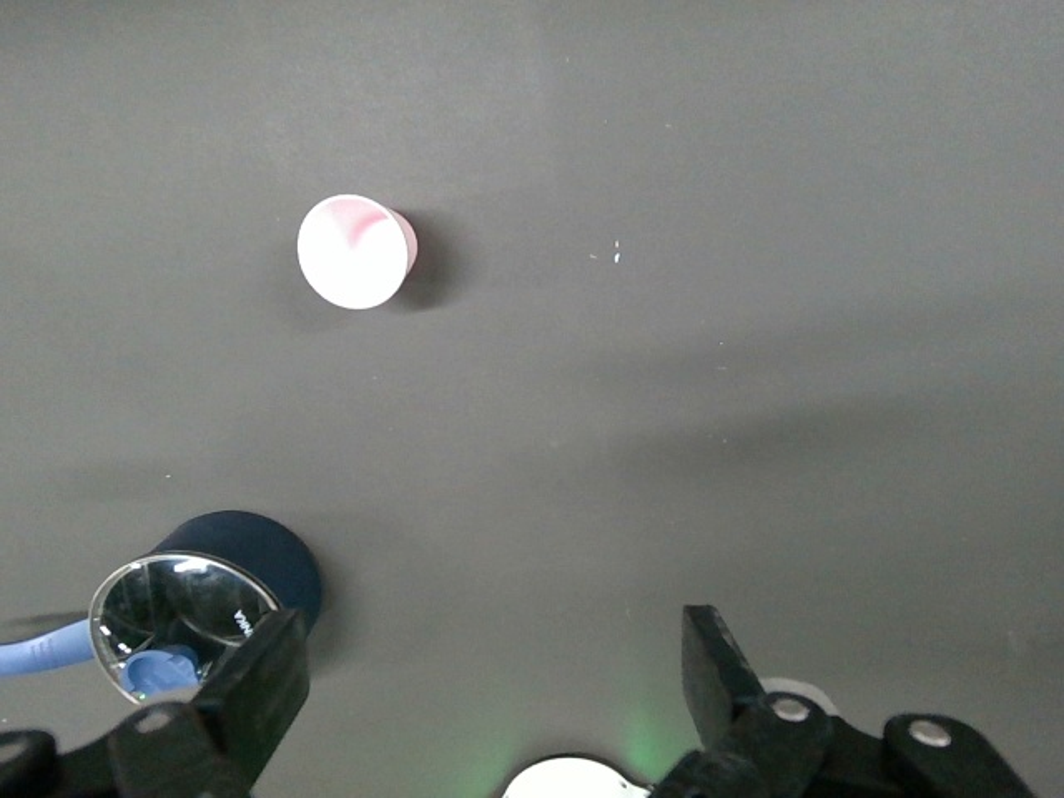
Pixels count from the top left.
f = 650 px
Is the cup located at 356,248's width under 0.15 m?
yes
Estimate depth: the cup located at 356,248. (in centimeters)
Depth: 50.9 cm.
